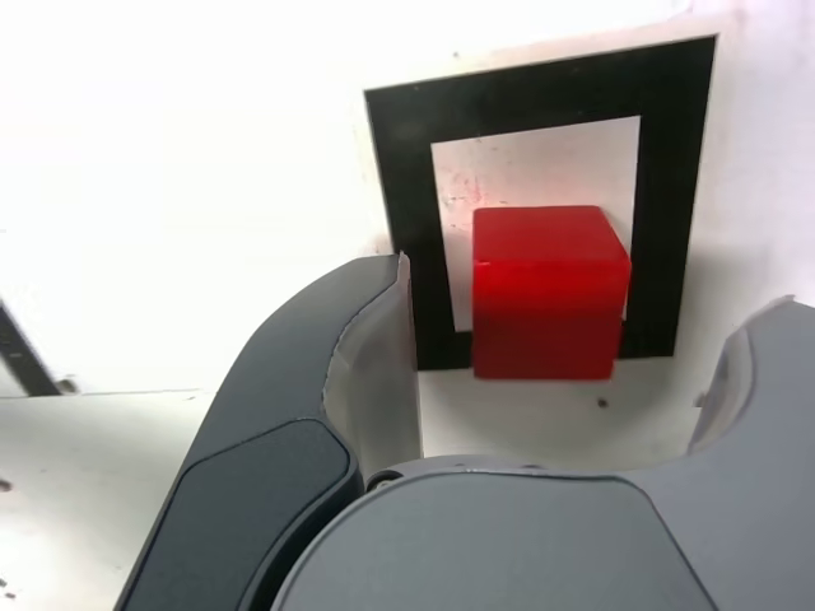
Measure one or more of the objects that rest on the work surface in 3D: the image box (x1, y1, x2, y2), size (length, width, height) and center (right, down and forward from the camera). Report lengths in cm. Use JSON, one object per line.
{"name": "red cube", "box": [472, 206, 630, 379], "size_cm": [3.9, 3.9, 4.1], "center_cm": [4.0, -0.6, 15.3]}

